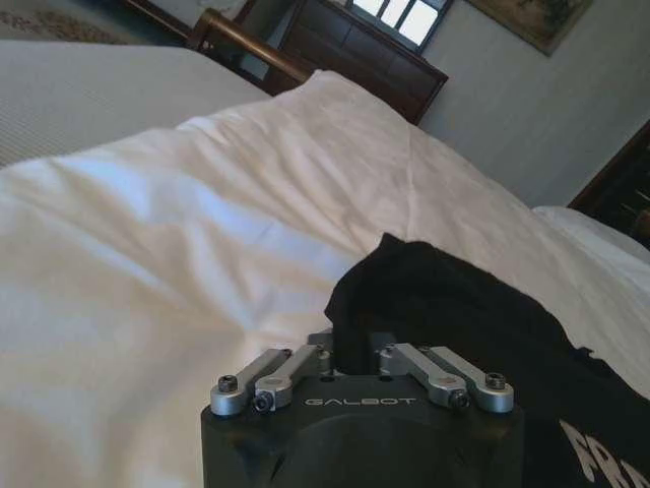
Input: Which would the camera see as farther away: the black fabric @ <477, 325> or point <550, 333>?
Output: Point <550, 333>
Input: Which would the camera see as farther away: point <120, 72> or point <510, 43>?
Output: Point <510, 43>
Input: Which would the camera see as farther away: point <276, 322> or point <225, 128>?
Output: Point <225, 128>
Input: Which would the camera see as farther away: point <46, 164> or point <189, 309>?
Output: Point <46, 164>
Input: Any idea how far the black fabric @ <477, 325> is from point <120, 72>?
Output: Around 37.4 inches
